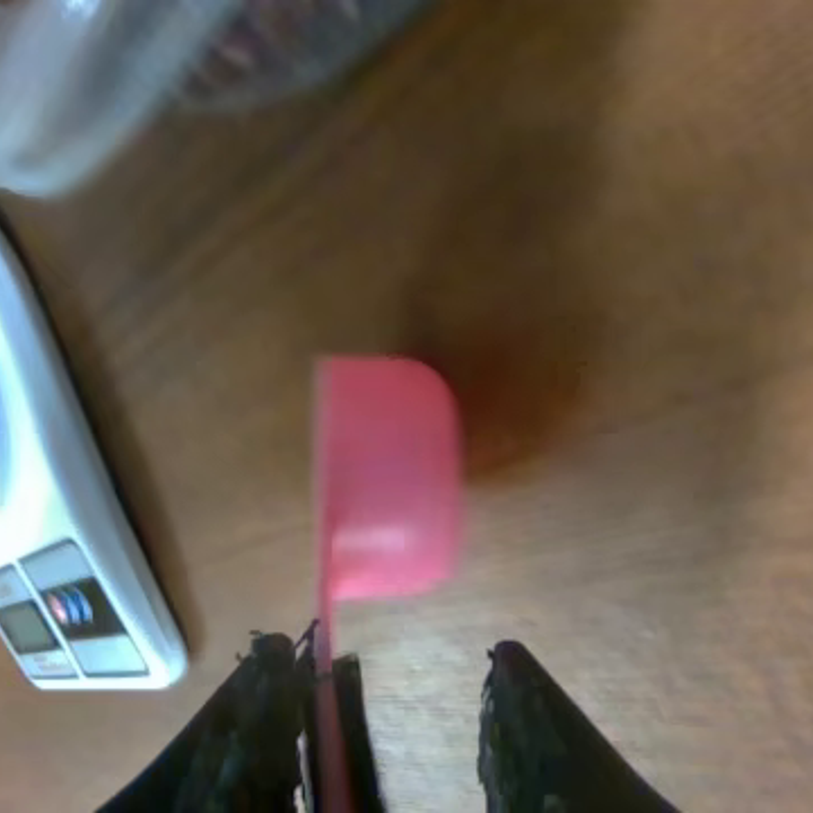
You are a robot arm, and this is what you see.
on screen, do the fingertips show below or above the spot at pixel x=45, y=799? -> above
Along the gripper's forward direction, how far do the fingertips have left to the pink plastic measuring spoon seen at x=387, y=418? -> 4 cm
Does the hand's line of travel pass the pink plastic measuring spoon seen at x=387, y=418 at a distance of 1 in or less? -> yes
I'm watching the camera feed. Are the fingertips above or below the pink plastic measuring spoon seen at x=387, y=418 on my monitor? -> below
